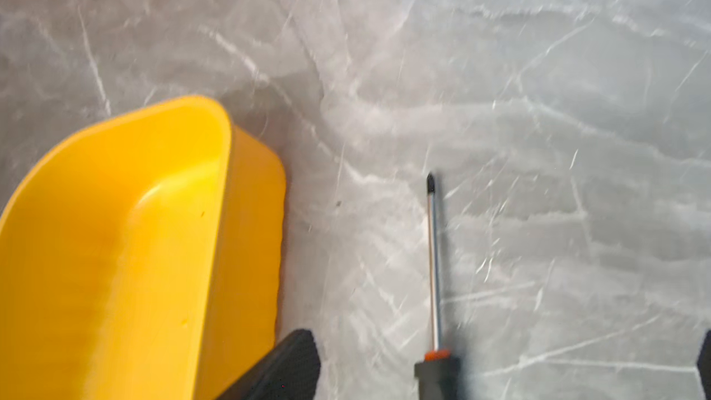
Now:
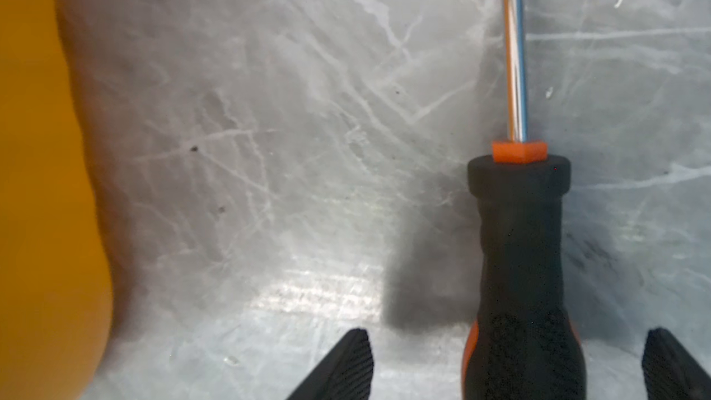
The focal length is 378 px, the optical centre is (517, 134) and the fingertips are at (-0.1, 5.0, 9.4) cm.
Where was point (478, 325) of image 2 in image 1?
out of view
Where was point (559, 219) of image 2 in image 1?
[456, 391]
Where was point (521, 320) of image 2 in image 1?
out of view
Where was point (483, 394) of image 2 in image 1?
out of view
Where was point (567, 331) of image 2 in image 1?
out of view
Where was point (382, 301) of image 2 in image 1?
out of view
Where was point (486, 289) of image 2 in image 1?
out of view
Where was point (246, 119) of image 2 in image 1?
[333, 356]
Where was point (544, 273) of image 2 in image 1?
out of view
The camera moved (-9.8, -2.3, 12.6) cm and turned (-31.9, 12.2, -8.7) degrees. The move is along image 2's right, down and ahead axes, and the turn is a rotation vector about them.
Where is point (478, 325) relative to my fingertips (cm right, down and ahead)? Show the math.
In image 1: out of view, so can't triangulate
Depth by eye ≈ 8.9 cm
Right of the camera ≈ -0.9 cm
Down from the camera ≈ 4.2 cm
From the fingertips = (right, down, depth) - fingertips = (-0.9, 4.2, 8.9) - (-0.1, 5.0, 9.4) = (-0.8, -0.8, -0.5) cm
If I closed now, would that point be between the fingertips? maybe
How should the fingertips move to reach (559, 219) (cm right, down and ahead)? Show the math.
In image 1: (456, 391)
Lens distortion: small
Corrected for the turn = (456, 391) rotated by (31.9, -12.2, 8.7) degrees = (367, 140)
Disparity in x = 367 - 559 = -192 px
Pixels from centre = 367 - 517 = -150 px
Depth = (focal length * move right - pixels from centre * move ahead) / disparity = (378 * (-9.8) - (-150) * 12.6) / (-192) = (-3704.4 - (-1890)) / (-192) = -1814.4 / (-192) = 9.5 cm
Right of the camera = (x - centre x) * depth / focal length = (559 - 517) * 9.5 / 378 = 1.1 cm
Down from the camera = (y - centre y) * depth / focal length = (219 - 134) * 9.5 / 378 = 2.1 cm
From the fingertips = (right, down, depth) - fingertips = (1.1, 2.1, 9.5) - (-0.1, 5.0, 9.4) = (1.2, -2.9, 0.1) cm
If I closed now, would that point be between the fingertips? no
